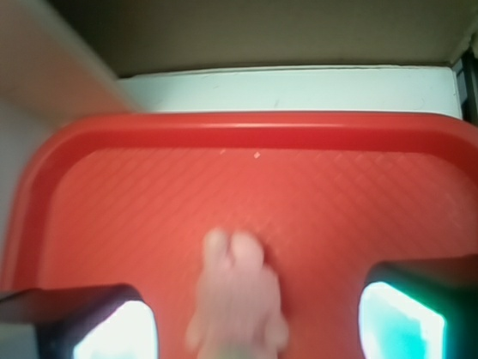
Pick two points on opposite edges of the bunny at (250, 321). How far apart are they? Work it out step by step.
Physical size ≈ 4.3 cm
Edge pixels: (196, 311), (287, 329)
Size in pixels = √((287 − 196)² + (329 − 311)²) = 93 px
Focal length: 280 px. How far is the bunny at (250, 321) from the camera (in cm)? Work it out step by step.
Depth = focal length × physical size ÷ size in pixels = 280 × 4.3 ÷ 93 = 12.9 cm
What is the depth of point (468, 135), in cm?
14.4
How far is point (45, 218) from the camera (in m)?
0.18
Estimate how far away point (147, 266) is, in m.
0.16
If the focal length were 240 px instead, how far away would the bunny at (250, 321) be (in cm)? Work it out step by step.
Depth = focal length × physical size ÷ size in pixels = 240 × 4.3 ÷ 93 = 11.1 cm
